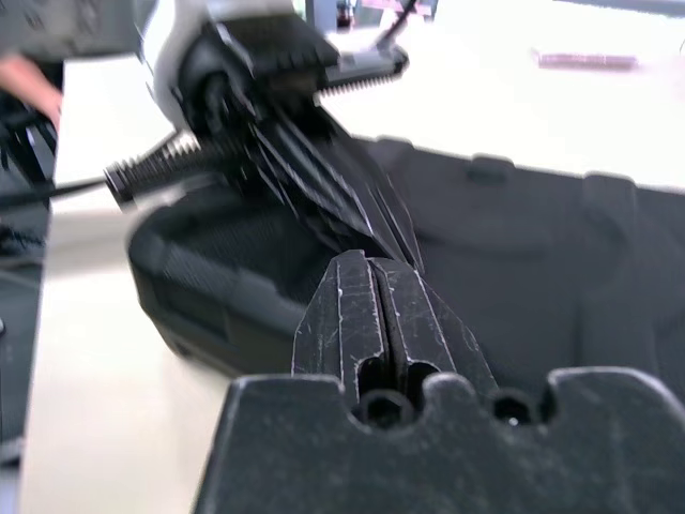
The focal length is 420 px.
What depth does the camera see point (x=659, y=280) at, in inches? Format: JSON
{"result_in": 7.2}

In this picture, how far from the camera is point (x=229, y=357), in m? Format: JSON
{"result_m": 0.159}

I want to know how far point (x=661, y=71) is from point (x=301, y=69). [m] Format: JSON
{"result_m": 0.622}

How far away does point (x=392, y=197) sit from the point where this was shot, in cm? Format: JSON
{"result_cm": 15.9}

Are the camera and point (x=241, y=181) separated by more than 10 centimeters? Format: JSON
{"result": true}

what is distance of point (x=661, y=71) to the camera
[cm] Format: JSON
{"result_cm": 54.7}

